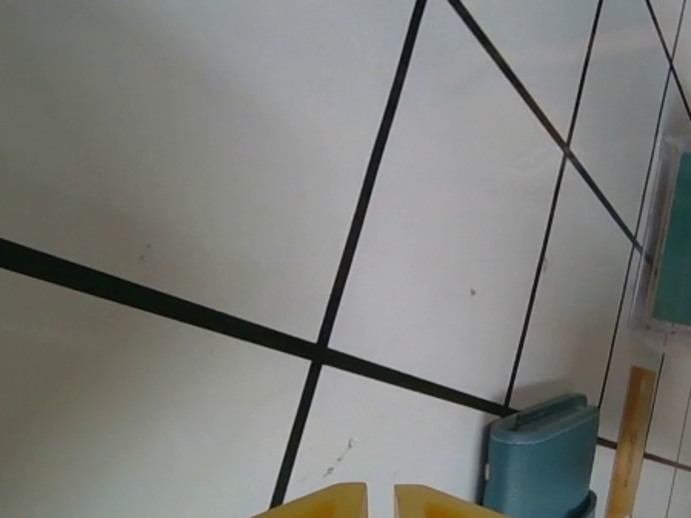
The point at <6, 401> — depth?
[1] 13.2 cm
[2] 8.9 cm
2
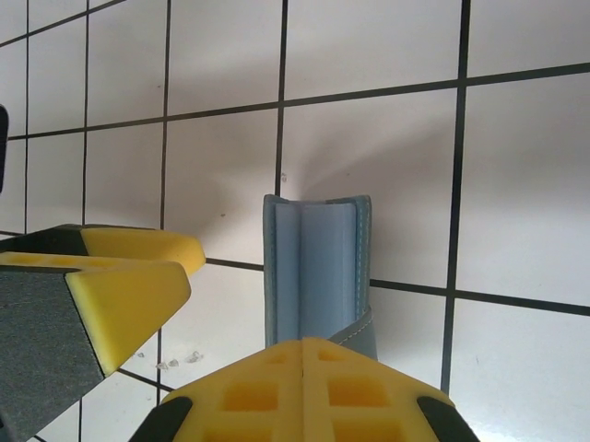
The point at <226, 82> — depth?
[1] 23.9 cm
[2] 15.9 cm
1
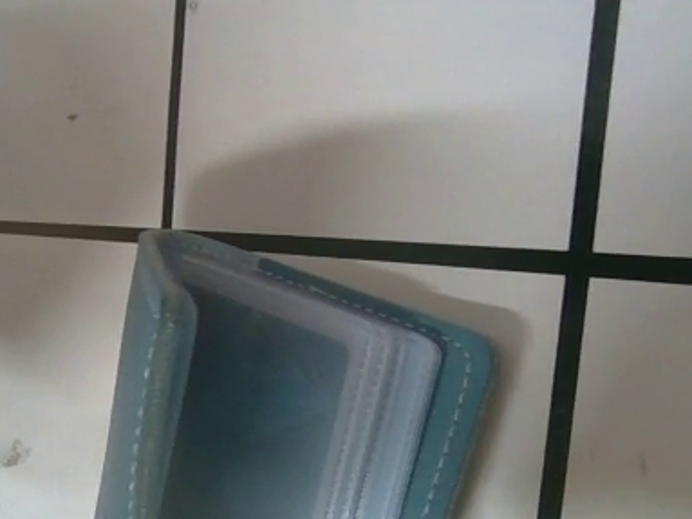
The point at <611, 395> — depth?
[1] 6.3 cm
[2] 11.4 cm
2
